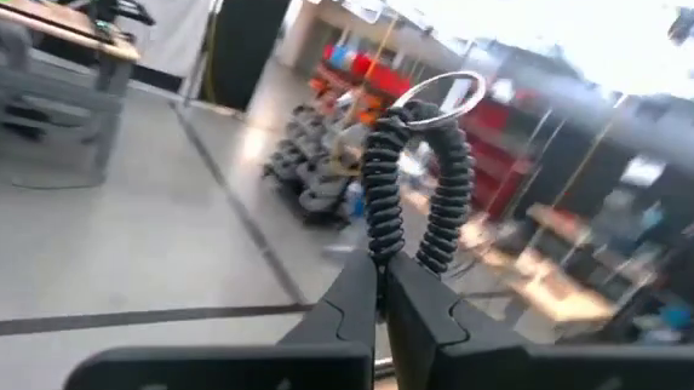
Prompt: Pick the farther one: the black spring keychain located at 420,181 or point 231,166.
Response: It would be point 231,166.

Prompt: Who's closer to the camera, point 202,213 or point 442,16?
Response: Point 202,213, I think.

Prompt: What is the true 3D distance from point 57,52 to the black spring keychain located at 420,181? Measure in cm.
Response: My estimate is 288 centimeters.

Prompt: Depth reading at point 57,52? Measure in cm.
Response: Its depth is about 293 centimeters.

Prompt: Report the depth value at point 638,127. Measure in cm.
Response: Depth: 422 centimeters.

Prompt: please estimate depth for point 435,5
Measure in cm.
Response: Close to 493 centimeters.

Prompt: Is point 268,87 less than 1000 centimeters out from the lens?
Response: yes

